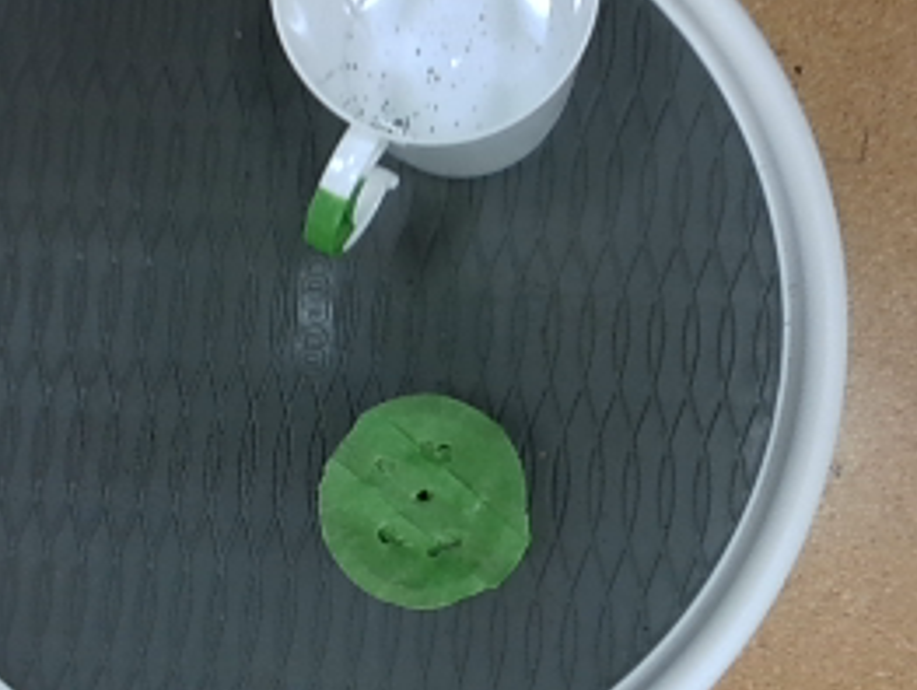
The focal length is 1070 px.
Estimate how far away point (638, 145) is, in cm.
31.4
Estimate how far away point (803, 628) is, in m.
0.47
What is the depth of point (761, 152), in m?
0.31
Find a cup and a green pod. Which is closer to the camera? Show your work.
Cup: pixel (442, 15), depth ≈ 30.4 cm
Green pod: pixel (428, 506), depth ≈ 27.1 cm
Comparison: 27.1 < 30.4
Closer: green pod
